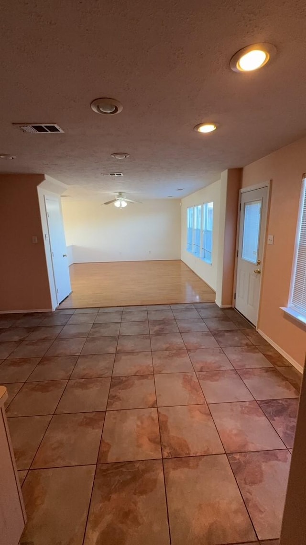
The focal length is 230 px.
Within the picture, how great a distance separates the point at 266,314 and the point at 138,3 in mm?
3180

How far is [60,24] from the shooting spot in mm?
939

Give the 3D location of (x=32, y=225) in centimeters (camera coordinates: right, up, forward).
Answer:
(-211, 81, 403)

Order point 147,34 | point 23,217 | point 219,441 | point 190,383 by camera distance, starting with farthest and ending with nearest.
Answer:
point 23,217, point 190,383, point 219,441, point 147,34

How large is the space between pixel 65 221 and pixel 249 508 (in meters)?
9.27

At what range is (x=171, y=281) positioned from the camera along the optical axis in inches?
244

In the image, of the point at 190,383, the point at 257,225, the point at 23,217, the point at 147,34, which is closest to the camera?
the point at 147,34

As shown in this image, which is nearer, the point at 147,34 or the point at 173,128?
the point at 147,34

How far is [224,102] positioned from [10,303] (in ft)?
14.7

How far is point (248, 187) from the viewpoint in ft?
11.5

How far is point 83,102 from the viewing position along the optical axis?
1.53 metres

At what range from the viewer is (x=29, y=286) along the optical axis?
4.23 m

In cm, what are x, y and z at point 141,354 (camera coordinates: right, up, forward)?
(-14, -101, 285)

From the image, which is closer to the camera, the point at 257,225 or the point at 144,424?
the point at 144,424

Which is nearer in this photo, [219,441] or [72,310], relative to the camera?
[219,441]

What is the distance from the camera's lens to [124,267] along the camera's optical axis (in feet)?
26.8

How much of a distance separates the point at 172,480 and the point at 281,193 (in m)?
2.89

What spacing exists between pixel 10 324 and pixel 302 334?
416 centimetres

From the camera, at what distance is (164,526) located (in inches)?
48.7

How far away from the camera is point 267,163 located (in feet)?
9.75

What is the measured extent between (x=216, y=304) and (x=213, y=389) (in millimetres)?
2357

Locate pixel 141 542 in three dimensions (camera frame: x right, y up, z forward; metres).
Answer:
(-0.06, -1.37, 1.17)

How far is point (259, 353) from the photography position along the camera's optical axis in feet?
9.25
